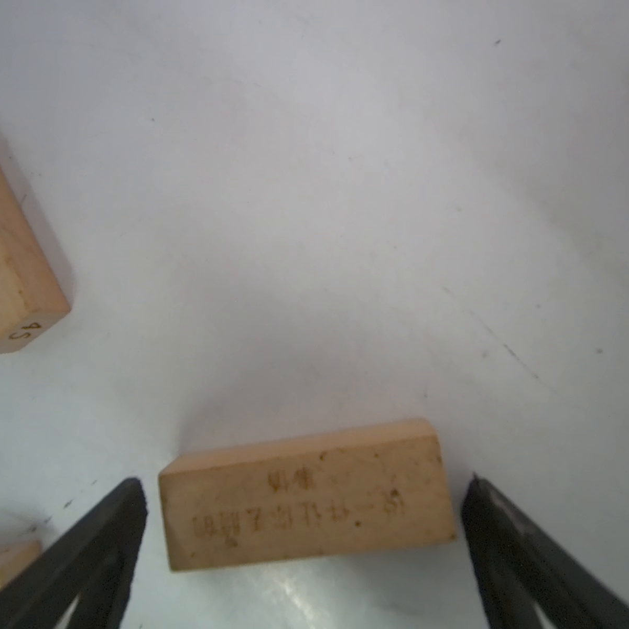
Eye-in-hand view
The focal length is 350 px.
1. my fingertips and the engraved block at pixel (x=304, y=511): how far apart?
0.004 metres
